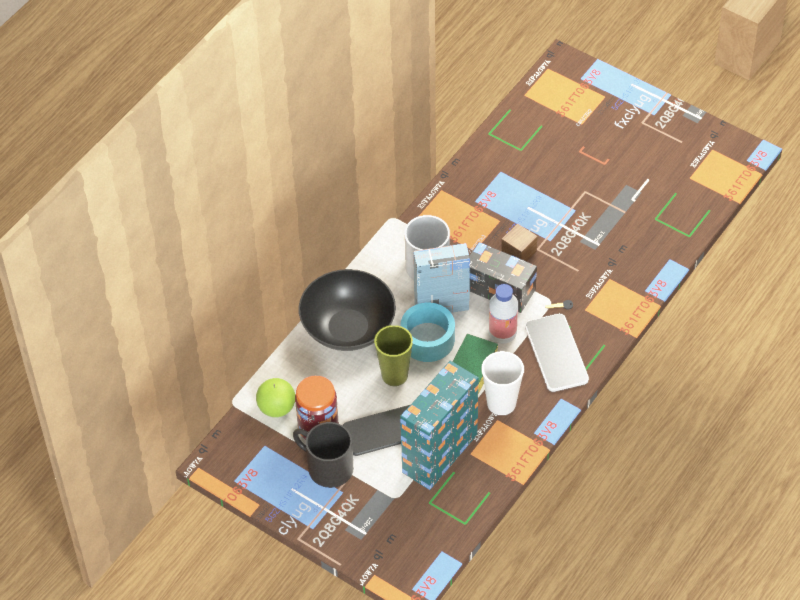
Compute the norm of the vector from the cup seen at [502, 381] to pixel [525, 40].
A) 2.86 meters B) 1.70 meters C) 1.01 meters

B

Let me know the depth of the cup seen at [502, 381].
A) 6.44 meters B) 3.91 meters C) 10.61 meters

B

Not the pixel distance, the real one: how far is the jar seen at [315, 402] from the box seen at [443, 277]?
A) 0.17 meters B) 0.08 meters C) 0.35 meters D) 0.04 meters

C

What is the Euclidean distance between pixel [478, 262] and pixel [435, 323]?
A) 1.06 meters B) 0.27 meters C) 0.14 meters D) 0.53 meters

C

Please give distance of pixel [322, 534] from pixel [352, 339].
A) 0.26 meters B) 0.41 meters

B

What's the distance from my viewpoint to the box seen at [443, 277]?
A) 6.81 meters B) 3.95 meters C) 1.33 meters D) 2.29 meters

B

